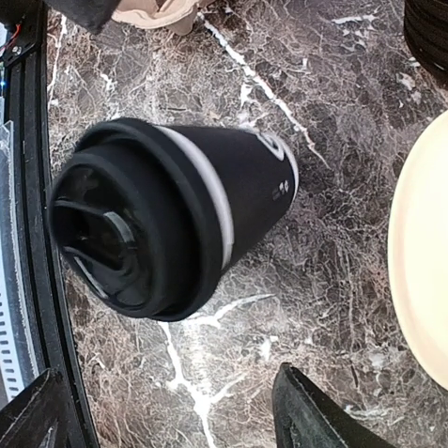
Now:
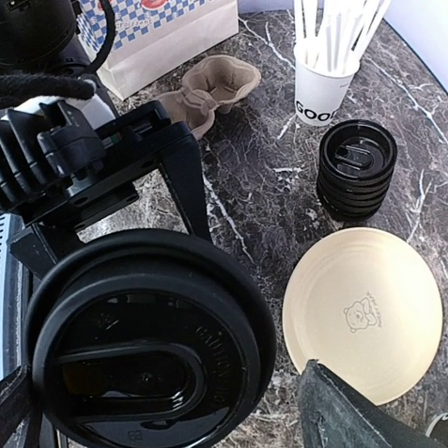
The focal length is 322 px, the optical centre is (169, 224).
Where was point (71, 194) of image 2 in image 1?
out of view
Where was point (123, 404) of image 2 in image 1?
moved
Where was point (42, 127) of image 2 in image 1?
moved
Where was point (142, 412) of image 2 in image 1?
moved
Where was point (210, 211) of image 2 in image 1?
[248, 95]
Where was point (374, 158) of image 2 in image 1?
out of view
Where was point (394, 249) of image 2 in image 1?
out of view
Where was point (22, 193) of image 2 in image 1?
moved
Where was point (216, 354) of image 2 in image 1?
moved
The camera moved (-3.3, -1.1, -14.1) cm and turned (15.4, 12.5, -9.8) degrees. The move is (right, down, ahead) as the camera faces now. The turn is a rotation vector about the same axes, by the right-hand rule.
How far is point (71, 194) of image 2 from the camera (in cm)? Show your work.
Same point in image 1: out of view, so can't triangulate
Depth by eye ≈ 15.3 cm
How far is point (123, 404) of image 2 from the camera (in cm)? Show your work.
Same point in image 1: it moved, so can't triangulate
Depth by eye ≈ 9.4 cm
